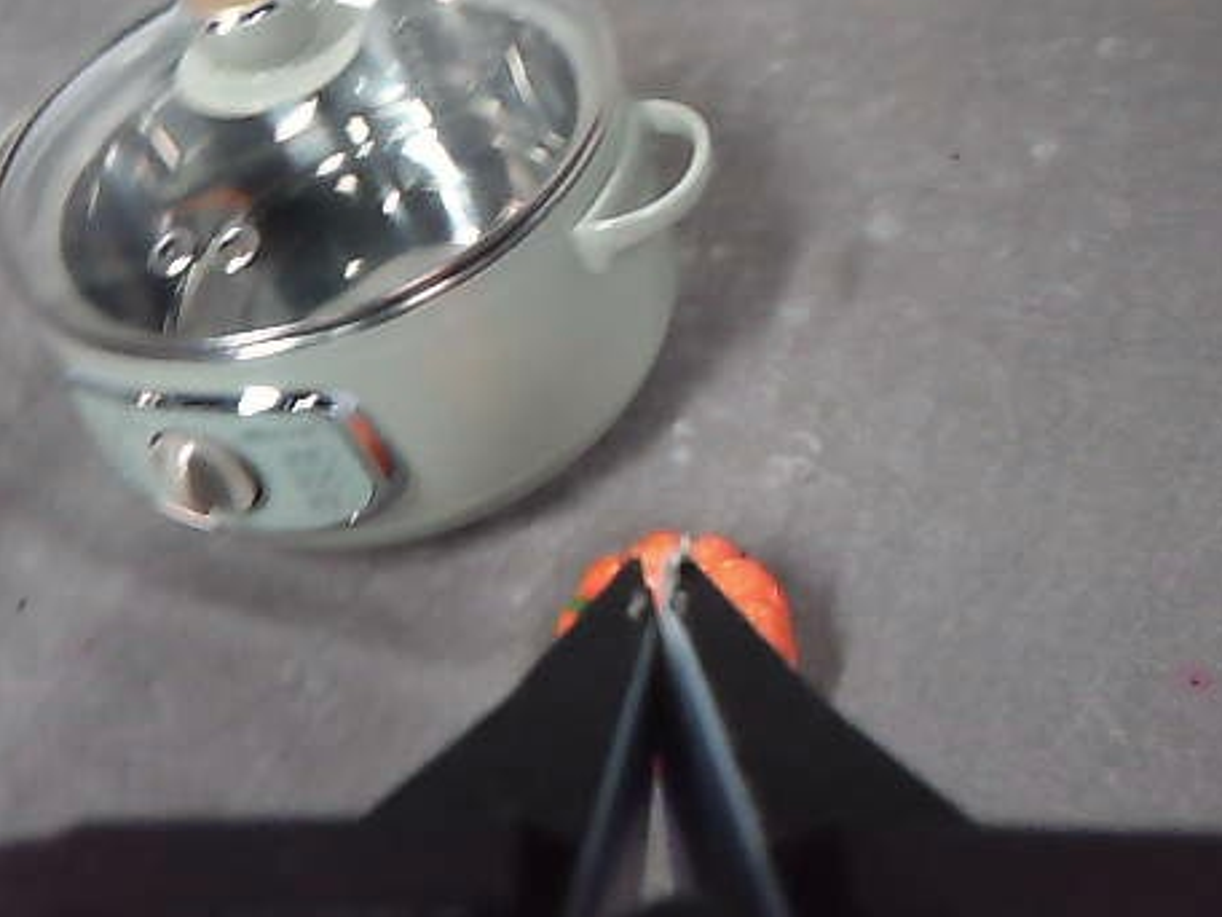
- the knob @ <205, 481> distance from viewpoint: 412 millimeters
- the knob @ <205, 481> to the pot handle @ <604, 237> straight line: 159 millimeters
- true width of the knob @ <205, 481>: 38 millimeters
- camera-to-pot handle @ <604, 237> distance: 415 millimeters
